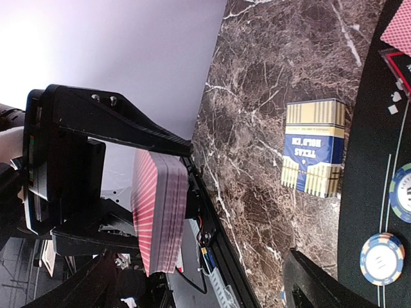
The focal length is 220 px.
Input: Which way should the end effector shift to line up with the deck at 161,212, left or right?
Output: left
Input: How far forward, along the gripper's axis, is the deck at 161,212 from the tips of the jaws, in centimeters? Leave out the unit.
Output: 1.3
